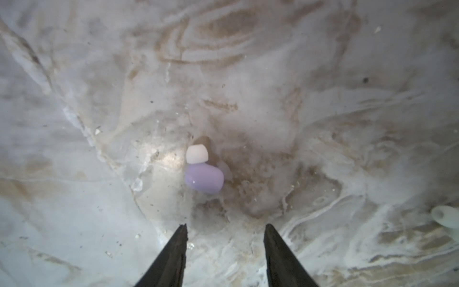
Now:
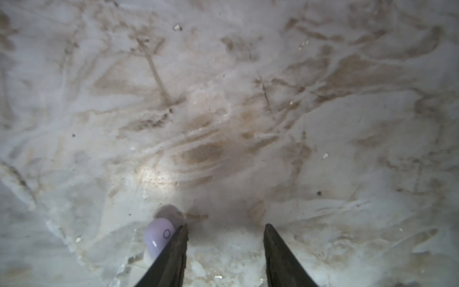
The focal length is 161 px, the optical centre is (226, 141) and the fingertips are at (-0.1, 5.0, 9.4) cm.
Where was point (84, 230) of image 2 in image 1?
[104, 120]
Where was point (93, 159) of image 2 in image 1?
[110, 29]
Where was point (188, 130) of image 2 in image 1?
out of view
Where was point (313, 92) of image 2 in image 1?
out of view
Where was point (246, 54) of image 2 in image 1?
out of view
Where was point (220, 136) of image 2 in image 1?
[254, 1]
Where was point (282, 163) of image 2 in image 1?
[325, 39]
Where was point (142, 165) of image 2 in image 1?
[164, 38]
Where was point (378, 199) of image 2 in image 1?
[434, 90]
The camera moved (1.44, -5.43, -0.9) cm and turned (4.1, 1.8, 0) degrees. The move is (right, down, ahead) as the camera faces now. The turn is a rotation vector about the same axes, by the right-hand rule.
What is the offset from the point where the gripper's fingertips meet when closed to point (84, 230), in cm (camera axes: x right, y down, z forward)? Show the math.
Match in image 1: (104, 120)
Lens distortion: small
With the camera's turn undone = (104, 120) rotated by (-4.1, -1.8, 0) degrees = (97, 131)
Disparity in y = 131 - 230 = -99 px
Pixels from centre = 131 - 141 = -10 px
Depth = (focal length · move down - pixels from centre · move ahead) / disparity = (161 · (-5.43) - (-10) · (-0.9)) / (-99) = (-874.23 - 9) / (-99) = -883.23 / (-99) = 8.9 cm
Right of the camera ≈ -7.9 cm
Down from the camera ≈ 4.6 cm
Offset = (right, down, depth) - fingertips = (-7.9, 4.6, 8.9) - (-0.1, 5.0, 9.4) = (-7.8, -0.4, -0.5) cm
Between the fingers? no
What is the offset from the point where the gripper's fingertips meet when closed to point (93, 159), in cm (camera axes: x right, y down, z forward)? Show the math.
Match in image 1: (110, 29)
Lens distortion: small
With the camera's turn undone = (110, 29) rotated by (-4.1, -1.8, 0) degrees = (108, 43)
Disparity in y = 43 - 159 = -116 px
Pixels from centre = 43 - 141 = -98 px
Depth = (focal length · move down - pixels from centre · move ahead) / disparity = (161 · (-5.43) - (-98) · (-0.9)) / (-116) = (-874.23 - 88.2) / (-116) = -962.43 / (-116) = 8.3 cm
Right of the camera = (x - centre x) · depth / focal length = (93 - 226) · 8.3 / 161 = -6.9 cm
Down from the camera = (y - centre y) · depth / focal length = (159 - 141) · 8.3 / 161 = 0.9 cm
Offset = (right, down, depth) - fingertips = (-6.9, 0.9, 8.3) - (-0.1, 5.0, 9.4) = (-6.8, -4.1, -1.1) cm
Between the fingers? no
